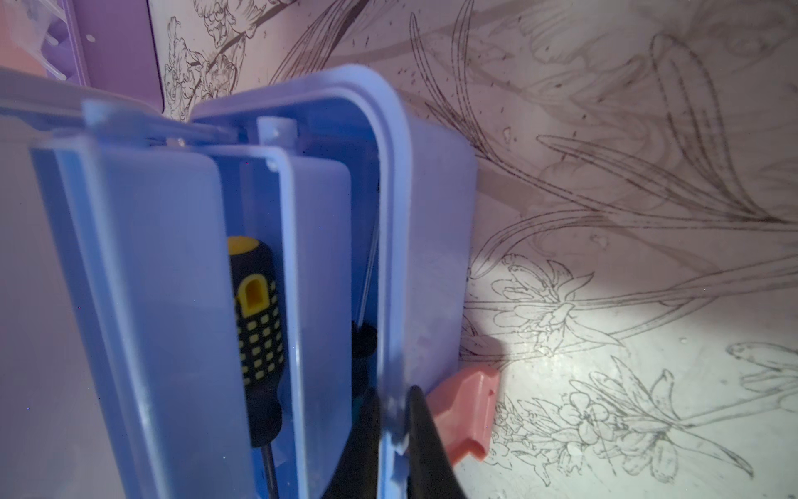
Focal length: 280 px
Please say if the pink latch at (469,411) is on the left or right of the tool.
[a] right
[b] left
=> [a] right
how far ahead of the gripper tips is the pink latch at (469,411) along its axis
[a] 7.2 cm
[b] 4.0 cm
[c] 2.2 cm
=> [c] 2.2 cm
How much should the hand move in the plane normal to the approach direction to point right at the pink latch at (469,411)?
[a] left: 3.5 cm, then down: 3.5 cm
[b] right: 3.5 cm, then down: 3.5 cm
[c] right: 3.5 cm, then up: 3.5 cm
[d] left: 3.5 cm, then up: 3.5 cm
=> [b] right: 3.5 cm, then down: 3.5 cm
